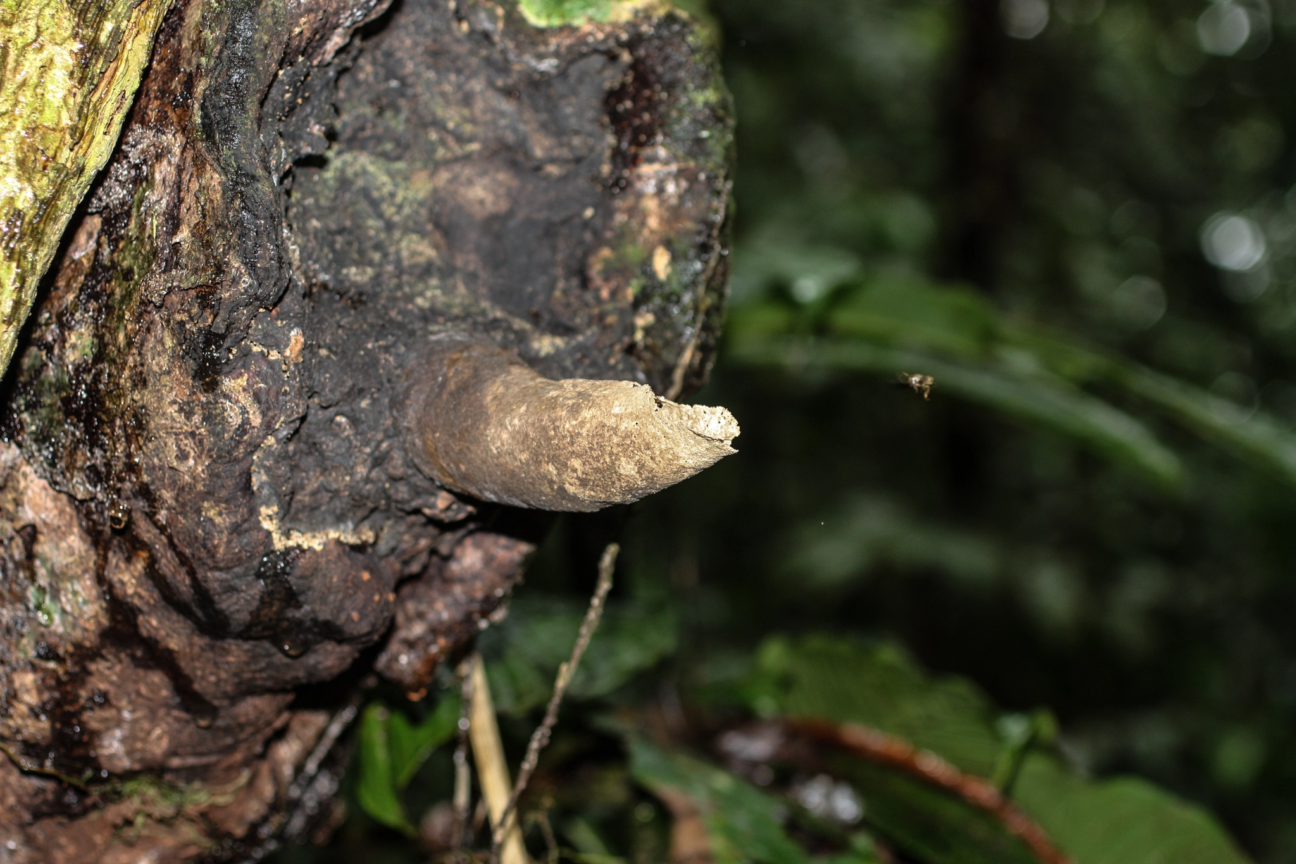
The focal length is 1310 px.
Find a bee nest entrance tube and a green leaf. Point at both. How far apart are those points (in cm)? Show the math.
Bee nest entrance tube: at (552, 432), depth ~ 26.9 cm
Green leaf: at (990, 394), depth ~ 50.5 cm
Gap in the image plane ~ 15.2 cm
Depth gap = 50.5 - 26.9 = 23.6 cm
Distance = sqrt(gap in the image plane**2 + depth gap**2) = sqrt(15.2**2 + 23.6**2) = 28.1 cm
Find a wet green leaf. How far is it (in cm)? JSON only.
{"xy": [379, 771], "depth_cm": 41.7}
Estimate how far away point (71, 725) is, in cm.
31.6
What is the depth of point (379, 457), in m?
0.312
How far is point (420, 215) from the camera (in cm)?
33.1
